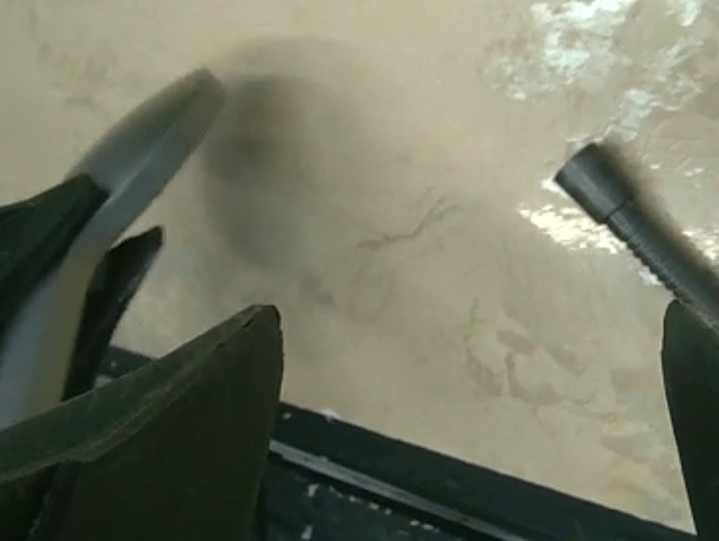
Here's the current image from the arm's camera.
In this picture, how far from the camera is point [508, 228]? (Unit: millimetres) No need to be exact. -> 329 mm
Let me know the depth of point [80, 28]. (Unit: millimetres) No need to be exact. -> 492 mm
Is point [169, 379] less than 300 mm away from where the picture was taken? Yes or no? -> yes
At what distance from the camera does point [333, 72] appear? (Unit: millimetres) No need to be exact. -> 371 mm
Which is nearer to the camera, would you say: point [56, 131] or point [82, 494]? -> point [82, 494]
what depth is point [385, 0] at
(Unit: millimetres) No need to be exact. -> 342 mm
